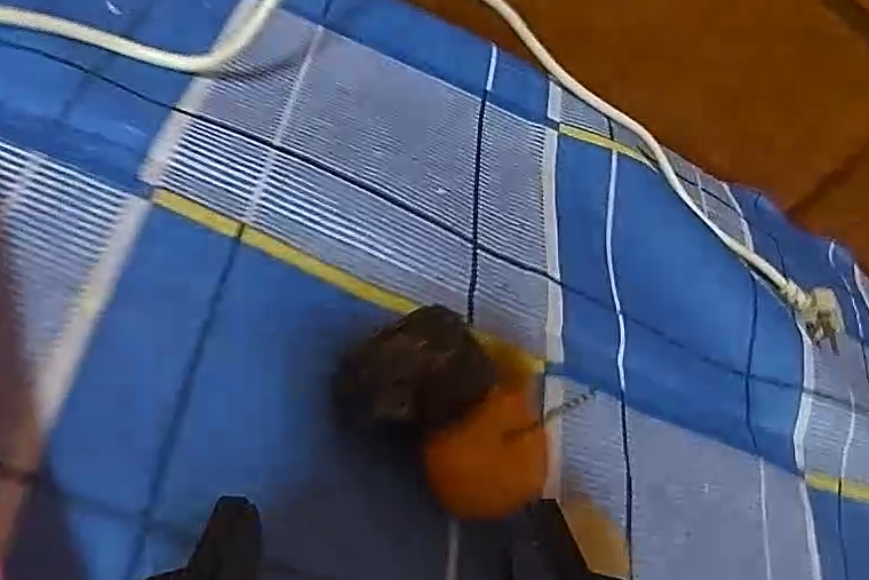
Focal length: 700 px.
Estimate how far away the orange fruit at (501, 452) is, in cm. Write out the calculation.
Actual size ~ 3.9 cm
Edge pixels: (439, 503), (538, 423)
Size in the image = sqrt((538 - 439)**2 + (503 - 423)**2) = 127 px
Distance from the camera = focal length * actual size / size in the image = 700 * 3.9 / 127 = 21.5 cm
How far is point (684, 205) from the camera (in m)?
0.369
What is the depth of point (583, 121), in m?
0.372
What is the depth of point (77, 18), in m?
0.263
